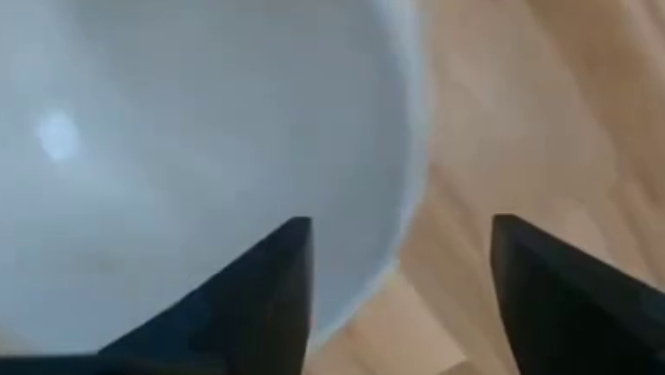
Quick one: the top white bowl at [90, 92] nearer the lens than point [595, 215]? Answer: yes
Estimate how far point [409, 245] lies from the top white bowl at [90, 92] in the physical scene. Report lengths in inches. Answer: 7.7
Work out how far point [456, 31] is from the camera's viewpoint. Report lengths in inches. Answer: 10.4
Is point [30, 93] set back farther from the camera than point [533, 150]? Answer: no
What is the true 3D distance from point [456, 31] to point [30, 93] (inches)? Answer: 7.3
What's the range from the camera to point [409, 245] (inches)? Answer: 12.4
